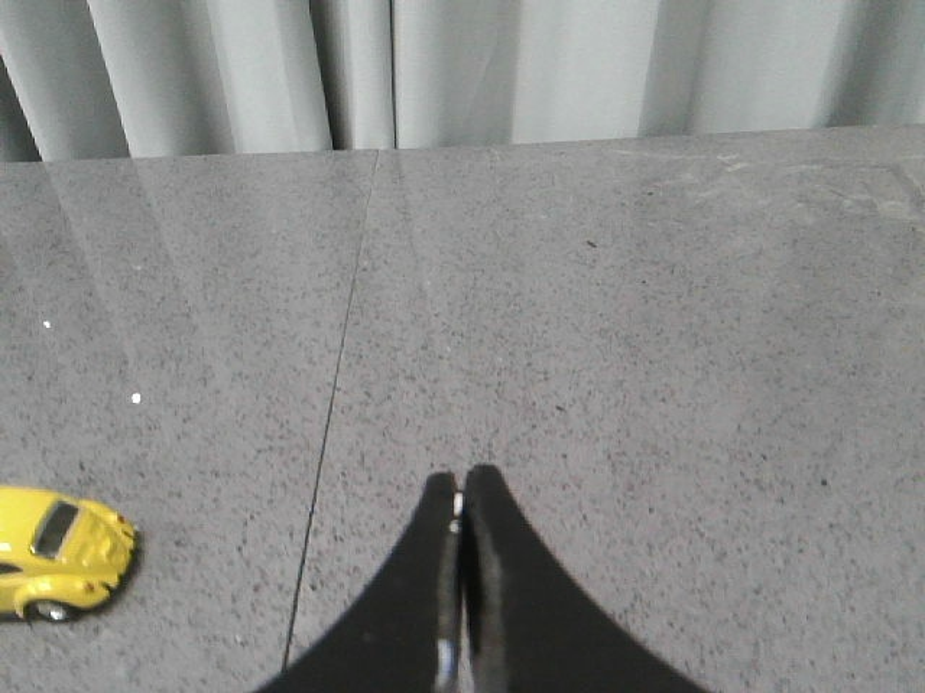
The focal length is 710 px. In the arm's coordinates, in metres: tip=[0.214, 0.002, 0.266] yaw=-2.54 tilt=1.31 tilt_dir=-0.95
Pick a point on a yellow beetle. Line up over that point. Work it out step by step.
Yellow beetle: pixel (65, 547)
Spot straight below the gripper: below the image
Offset right in the image ≈ -0.171 m
Offset up in the image ≈ 0.103 m
Image right, in the arm's axes = (cos(yaw), sin(yaw)) = (cos(-2.54), sin(-2.54)) = (-0.824, -0.566)
Image up, in the arm's axes = (-sin(yaw), cos(yaw)) = (0.566, -0.824)
Move = offset right × image right + offset up × image up = -0.171 × (-0.824, -0.566) + 0.103 × (0.566, -0.824) = (0.199, 0.012) m
Target = tip + move = (0.214, 0.002) + (0.199, 0.012) = (0.413, 0.014) m
Length of the move = √(0.199² + 0.012²) = 0.199 m
Lined up already (within 0.02 m)? 0.199 ≥ 0.02, so no
